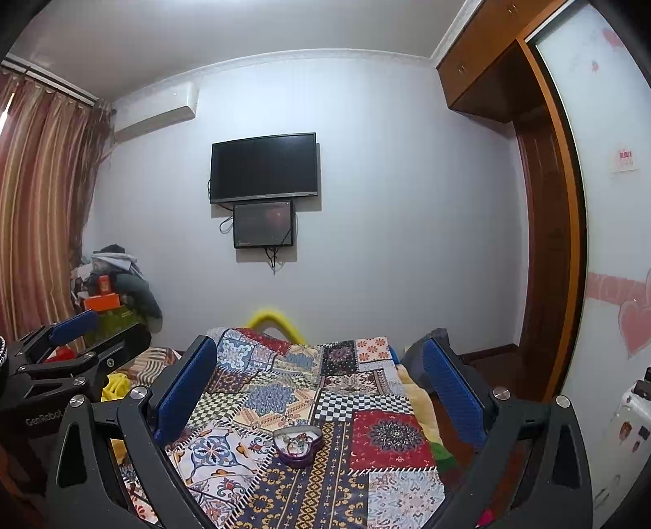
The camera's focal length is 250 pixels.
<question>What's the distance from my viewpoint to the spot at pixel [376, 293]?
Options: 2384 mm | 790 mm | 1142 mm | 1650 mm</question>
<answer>1650 mm</answer>
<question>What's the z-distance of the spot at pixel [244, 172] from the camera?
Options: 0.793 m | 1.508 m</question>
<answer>1.508 m</answer>
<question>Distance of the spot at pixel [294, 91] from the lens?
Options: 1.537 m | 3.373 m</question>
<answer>1.537 m</answer>
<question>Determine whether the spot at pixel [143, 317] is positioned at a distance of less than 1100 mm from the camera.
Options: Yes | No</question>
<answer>No</answer>
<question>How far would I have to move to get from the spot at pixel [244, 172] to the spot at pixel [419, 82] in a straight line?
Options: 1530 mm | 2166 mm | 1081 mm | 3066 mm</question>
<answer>1530 mm</answer>
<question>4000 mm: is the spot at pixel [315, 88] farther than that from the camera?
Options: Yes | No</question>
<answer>No</answer>
